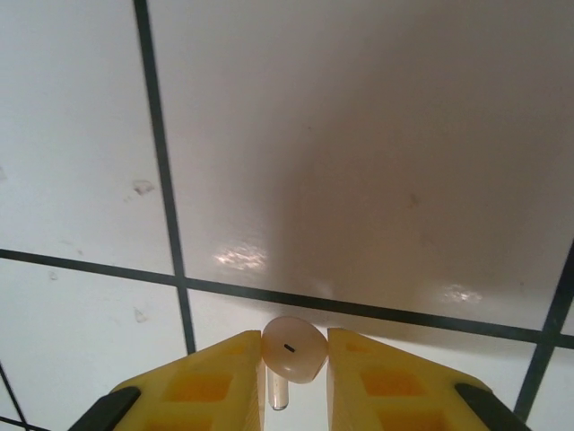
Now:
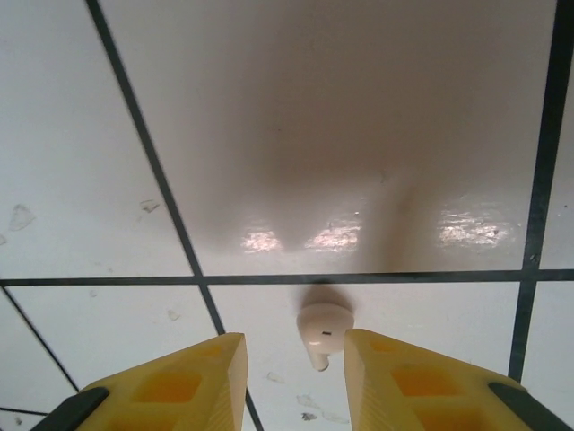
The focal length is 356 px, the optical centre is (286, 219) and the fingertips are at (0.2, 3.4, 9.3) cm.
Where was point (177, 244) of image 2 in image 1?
[163, 237]
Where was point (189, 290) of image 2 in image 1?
[165, 290]
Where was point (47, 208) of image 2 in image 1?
[25, 169]
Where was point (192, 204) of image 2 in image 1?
[191, 194]
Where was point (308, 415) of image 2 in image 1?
out of view
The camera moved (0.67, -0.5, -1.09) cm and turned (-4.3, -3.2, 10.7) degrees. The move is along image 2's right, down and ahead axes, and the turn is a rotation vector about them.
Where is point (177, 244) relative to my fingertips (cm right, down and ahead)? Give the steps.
In image 1: (163, 237)
Lens distortion: small
With the camera's turn undone = (163, 237) rotated by (4.3, 3.2, -10.7) degrees = (188, 231)
Parallax in y = 231 - 244 = -13 px
Pixels from centre = 231 - 219 = 12 px
Depth = (focal length · move down - pixels from centre · move ahead) / parallax = (356 · (-0.5) - 12 · (-1.09)) / (-13) = (-178 - (-13.08)) / (-13) = -164.92 / (-13) = 12.7 cm
Right of the camera = (x - centre x) · depth / focal length = (177 - 286) · 12.7 / 356 = -3.9 cm
Down from the camera = (y - centre y) · depth / focal length = (244 - 219) · 12.7 / 356 = 0.9 cm
Offset = (right, down, depth) - fingertips = (-3.9, 0.9, 12.7) - (0.2, 3.4, 9.3) = (-4.1, -2.5, 3.4) cm
Between the fingers? no
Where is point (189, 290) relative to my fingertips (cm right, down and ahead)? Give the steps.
In image 1: (165, 290)
Lens distortion: small
With the camera's turn undone = (165, 290) rotated by (4.3, 3.2, -10.7) degrees = (200, 280)
Parallax in x = 200 - 189 = 11 px
Pixels from centre = 200 - 286 = -86 px
Depth = (focal length · move right - pixels from centre · move ahead) / parallax = (356 · 0.67 - (-86) · (-1.09)) / 11 = (238.52 - 93.74) / 11 = 144.78 / 11 = 13.2 cm
Right of the camera = (x - centre x) · depth / focal length = (189 - 286) · 13.2 / 356 = -3.6 cm
Down from the camera = (y - centre y) · depth / focal length = (290 - 219) · 13.2 / 356 = 2.6 cm
Offset = (right, down, depth) - fingertips = (-3.6, 2.6, 13.2) - (0.2, 3.4, 9.3) = (-3.8, -0.8, 3.9) cm
Between the fingers? no
